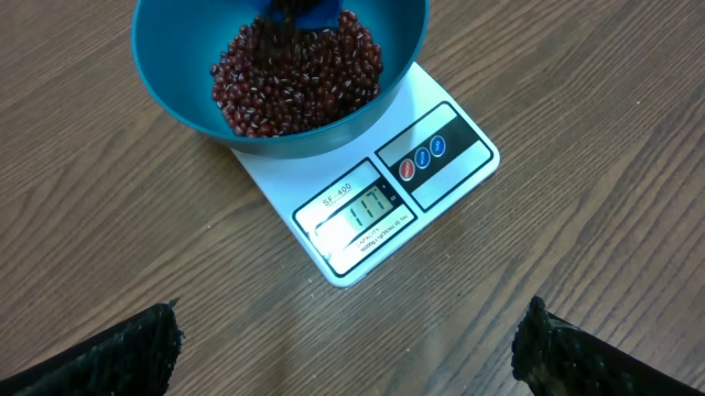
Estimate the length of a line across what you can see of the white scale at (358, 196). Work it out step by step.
Physical span ≈ 15.2 cm
Edges: (287, 223), (453, 99)
Span in the image = √((453 − 287)² + (223 − 99)²) = 207 px
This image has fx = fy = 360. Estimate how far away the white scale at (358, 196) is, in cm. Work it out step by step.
Depth = focal length × physical span ÷ span in the image = 360 × 15.2 ÷ 207 = 26.4 cm
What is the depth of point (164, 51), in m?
0.215
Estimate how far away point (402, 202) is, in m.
0.248
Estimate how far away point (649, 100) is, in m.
0.279
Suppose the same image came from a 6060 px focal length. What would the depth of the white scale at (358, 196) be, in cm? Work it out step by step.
Depth = focal length × physical span ÷ span in the image = 6060 × 15.2 ÷ 207 = 445.0 cm
